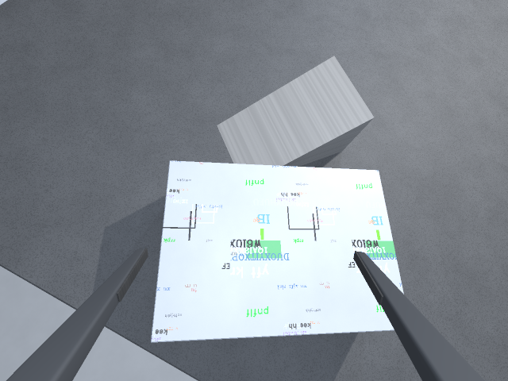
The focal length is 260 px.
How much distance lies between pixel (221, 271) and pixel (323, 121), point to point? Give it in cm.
24.3 centimetres
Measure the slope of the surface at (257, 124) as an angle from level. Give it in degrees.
27 degrees
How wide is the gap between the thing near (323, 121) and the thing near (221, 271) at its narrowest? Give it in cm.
0.6 centimetres
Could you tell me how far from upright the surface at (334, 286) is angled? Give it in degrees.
90 degrees
